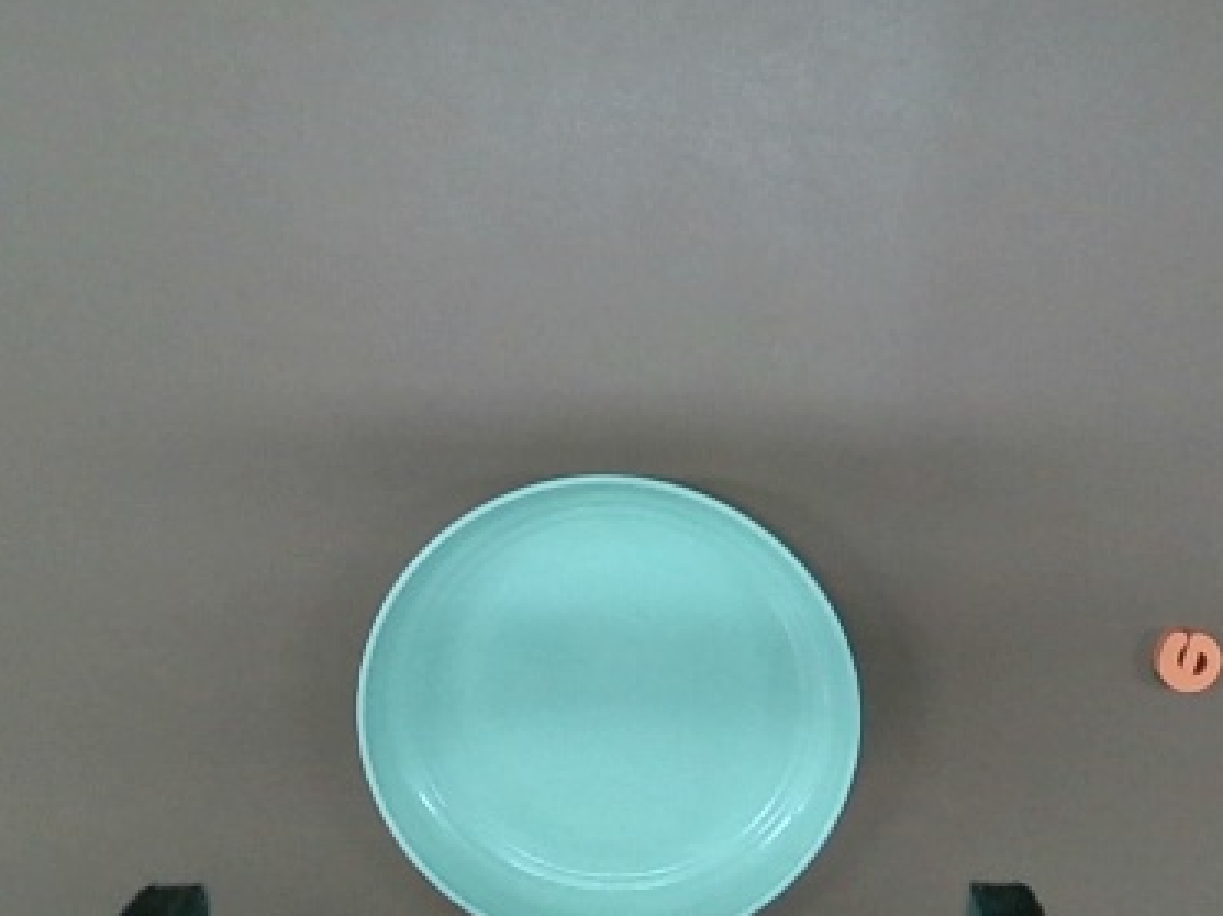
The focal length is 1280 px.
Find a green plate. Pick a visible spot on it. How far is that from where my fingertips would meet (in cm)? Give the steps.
Where the fingertips would meet: pixel (592, 912), depth ≈ 16.4 cm
Green plate: pixel (608, 710), depth ≈ 52.0 cm
Ahead = object depth - fingertip depth = 52.0 - 16.4 = 35.6 cm
Right of the fingertips ≈ -1.6 cm
Down from the fingertips ≈ 5.2 cm
Total distance = √(ahead² + right² + down²) = √(35.6² + (-1.6)² + 5.2²) = 36.0 cm
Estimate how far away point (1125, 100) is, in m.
0.488
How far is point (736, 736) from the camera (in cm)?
52.0
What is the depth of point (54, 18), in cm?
49.0
